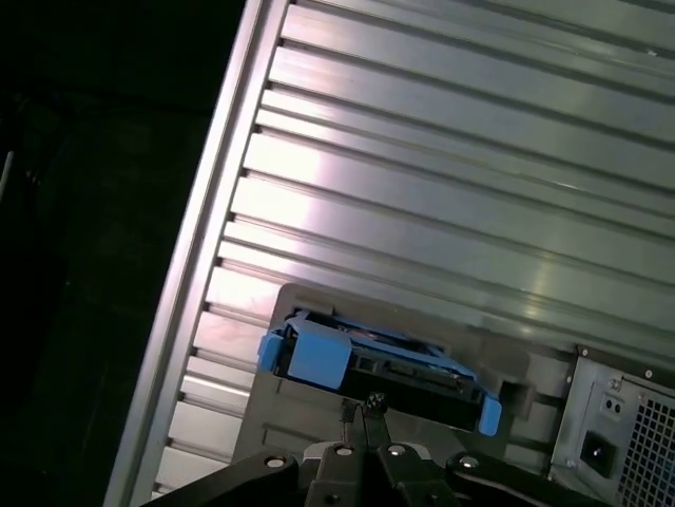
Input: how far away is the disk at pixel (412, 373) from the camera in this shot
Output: 20.1 centimeters from the camera.
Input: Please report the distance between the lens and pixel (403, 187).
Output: Its depth is about 35.7 centimeters.
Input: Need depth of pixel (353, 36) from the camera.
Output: About 36.1 centimeters.
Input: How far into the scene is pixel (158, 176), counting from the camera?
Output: It's about 117.3 centimeters away.
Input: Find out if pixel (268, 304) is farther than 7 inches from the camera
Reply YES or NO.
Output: YES
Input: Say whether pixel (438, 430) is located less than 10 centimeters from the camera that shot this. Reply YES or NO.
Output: NO
